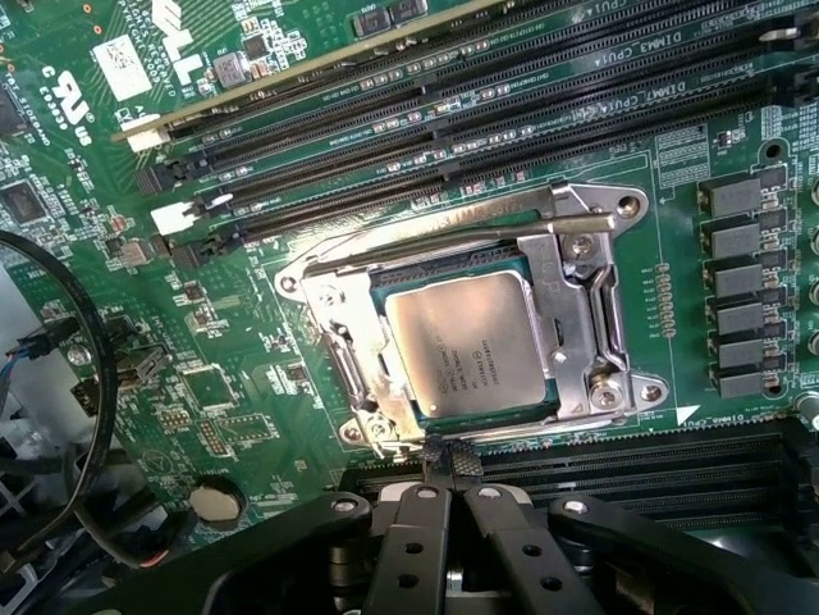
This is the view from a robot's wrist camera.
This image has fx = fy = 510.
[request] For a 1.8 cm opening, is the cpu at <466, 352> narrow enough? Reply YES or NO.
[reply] NO.
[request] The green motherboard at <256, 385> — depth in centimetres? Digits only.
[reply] 16.9
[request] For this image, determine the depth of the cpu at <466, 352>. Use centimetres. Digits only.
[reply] 14.0
